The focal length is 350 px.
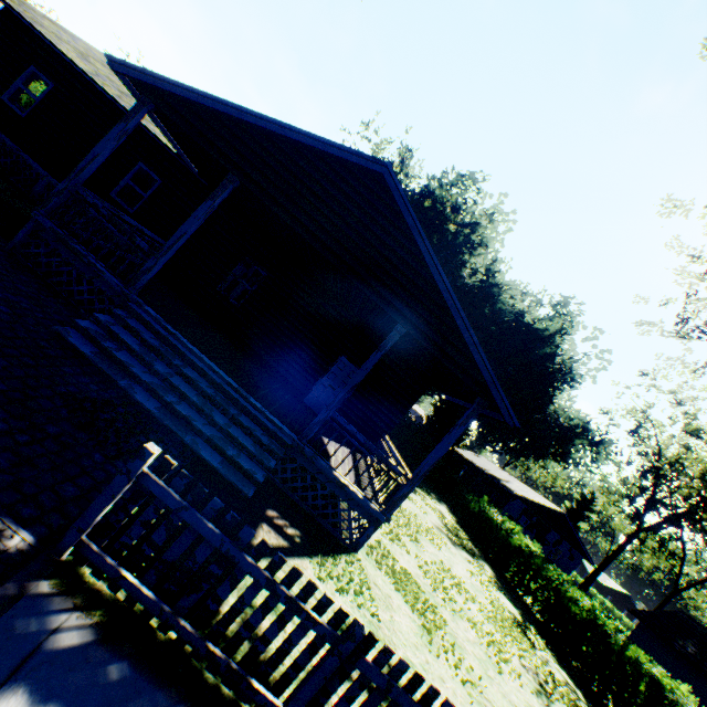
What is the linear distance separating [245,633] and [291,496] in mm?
4641

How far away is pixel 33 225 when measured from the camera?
7617mm

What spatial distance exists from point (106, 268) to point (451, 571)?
1379cm

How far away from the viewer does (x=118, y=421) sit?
18.1 ft

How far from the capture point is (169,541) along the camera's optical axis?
14.0 ft

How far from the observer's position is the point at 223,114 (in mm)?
7363

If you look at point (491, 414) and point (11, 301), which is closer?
point (11, 301)

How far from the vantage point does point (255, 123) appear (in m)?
7.30

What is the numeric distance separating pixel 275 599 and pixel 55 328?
588 centimetres

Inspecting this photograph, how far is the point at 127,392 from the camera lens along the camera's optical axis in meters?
6.12

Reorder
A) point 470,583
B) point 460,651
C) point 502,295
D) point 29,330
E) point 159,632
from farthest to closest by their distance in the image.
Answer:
point 502,295, point 470,583, point 460,651, point 29,330, point 159,632

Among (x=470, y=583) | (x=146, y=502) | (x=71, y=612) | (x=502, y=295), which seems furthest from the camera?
(x=502, y=295)

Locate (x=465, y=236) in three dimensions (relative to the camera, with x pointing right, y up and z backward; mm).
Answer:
(14045, 14599, -44281)

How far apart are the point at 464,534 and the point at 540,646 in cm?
847

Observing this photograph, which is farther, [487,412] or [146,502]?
[487,412]

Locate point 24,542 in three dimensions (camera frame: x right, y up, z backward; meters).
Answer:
(-2.86, -1.65, -3.07)

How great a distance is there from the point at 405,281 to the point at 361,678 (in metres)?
6.66

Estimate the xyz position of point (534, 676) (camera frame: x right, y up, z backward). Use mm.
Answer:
(5030, -8998, -9844)

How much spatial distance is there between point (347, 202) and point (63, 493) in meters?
7.02

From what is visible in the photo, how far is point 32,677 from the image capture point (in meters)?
2.34

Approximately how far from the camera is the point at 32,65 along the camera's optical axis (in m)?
12.5

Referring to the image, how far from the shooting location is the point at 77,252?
7.52 m

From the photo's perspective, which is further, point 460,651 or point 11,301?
point 460,651
